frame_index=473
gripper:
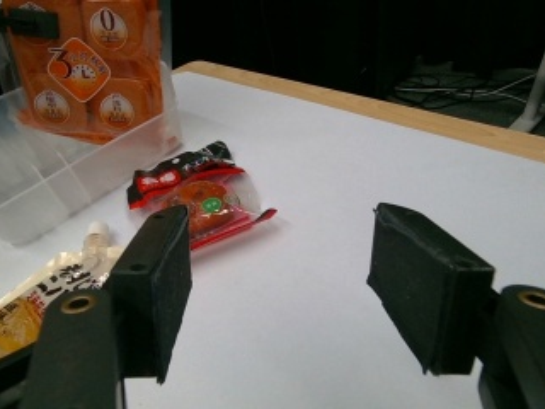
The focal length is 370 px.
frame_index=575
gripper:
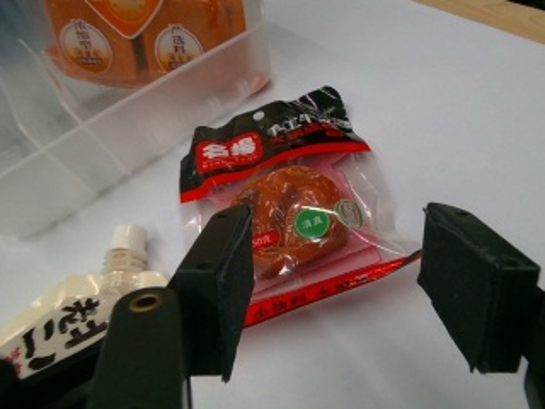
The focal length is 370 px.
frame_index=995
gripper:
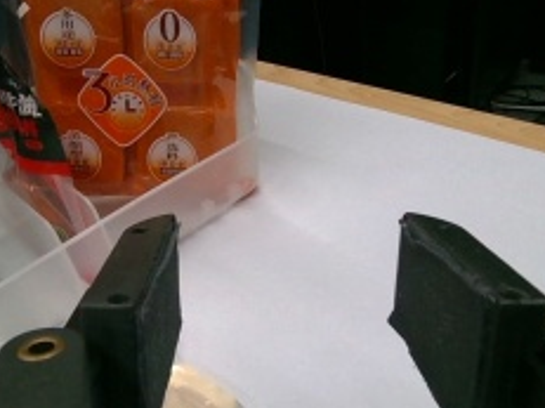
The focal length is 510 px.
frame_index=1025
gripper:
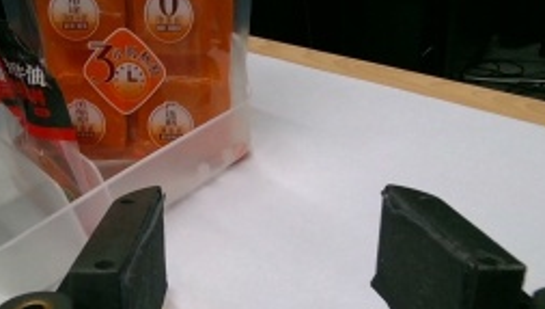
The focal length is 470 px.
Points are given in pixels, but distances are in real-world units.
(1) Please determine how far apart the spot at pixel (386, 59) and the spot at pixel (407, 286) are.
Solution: About 1679 millimeters
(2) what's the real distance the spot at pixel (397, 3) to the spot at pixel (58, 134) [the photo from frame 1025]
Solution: About 1489 millimeters
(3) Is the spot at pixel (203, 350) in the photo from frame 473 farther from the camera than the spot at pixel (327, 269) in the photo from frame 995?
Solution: No
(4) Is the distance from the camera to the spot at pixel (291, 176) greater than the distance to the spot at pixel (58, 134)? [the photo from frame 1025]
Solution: Yes
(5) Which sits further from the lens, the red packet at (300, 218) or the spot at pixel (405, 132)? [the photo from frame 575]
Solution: The spot at pixel (405, 132)
